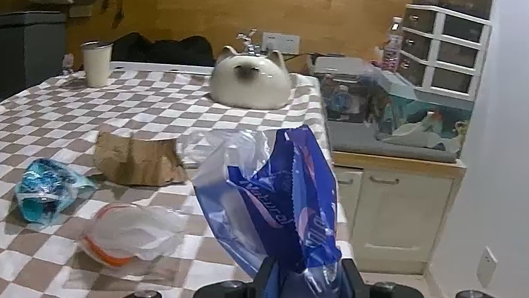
Which object would measure longer with a ruler, the cat-shaped white pot @ 247,81 or the brown paper bag @ 132,160?
=> cat-shaped white pot
Does moving the cat-shaped white pot @ 247,81 to where the brown paper bag @ 132,160 is mean moving it farther from the camera or closer to the camera?
=> closer
From where the camera sits, is the blue plastic bag @ 47,187 farther or closer than the cat-shaped white pot @ 247,81?
=> closer
Picture the camera frozen in place: which way must the blue plastic bag @ 47,187 move to reach the horizontal centre of the image?
=> right
